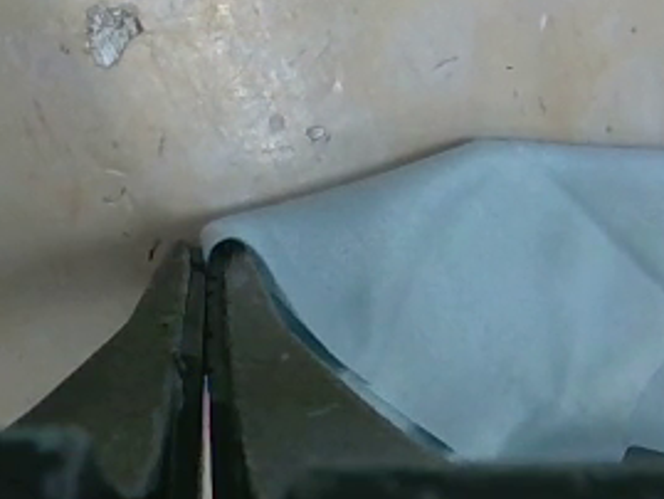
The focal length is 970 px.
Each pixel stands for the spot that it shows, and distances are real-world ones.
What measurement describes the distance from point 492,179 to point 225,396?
0.10 meters

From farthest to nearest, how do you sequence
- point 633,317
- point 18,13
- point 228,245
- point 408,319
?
point 633,317 → point 408,319 → point 228,245 → point 18,13

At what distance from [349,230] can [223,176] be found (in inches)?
0.92

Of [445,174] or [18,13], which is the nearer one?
[18,13]

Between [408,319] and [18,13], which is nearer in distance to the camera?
[18,13]

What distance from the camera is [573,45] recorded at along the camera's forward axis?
181 mm

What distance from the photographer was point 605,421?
20.8 cm

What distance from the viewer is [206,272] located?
133 mm

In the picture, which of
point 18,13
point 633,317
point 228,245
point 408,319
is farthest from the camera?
point 633,317

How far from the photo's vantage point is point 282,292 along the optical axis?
0.518 feet

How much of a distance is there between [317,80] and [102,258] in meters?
0.04

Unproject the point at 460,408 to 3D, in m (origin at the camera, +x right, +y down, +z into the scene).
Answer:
(0.023, 0.029, 0.186)

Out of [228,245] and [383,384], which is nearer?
[228,245]

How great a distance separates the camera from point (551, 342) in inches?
7.60

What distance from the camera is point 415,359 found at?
176 mm

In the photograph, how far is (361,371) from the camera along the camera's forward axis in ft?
0.56

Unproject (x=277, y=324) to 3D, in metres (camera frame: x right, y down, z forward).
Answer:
(-0.006, 0.008, 0.111)

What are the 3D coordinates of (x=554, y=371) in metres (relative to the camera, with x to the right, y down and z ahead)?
(0.042, 0.023, 0.195)

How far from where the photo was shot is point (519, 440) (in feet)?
0.65

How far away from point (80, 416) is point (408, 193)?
0.09 m

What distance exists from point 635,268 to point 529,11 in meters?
0.06

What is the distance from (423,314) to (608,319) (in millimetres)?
46

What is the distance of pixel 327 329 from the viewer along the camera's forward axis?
6.45 inches
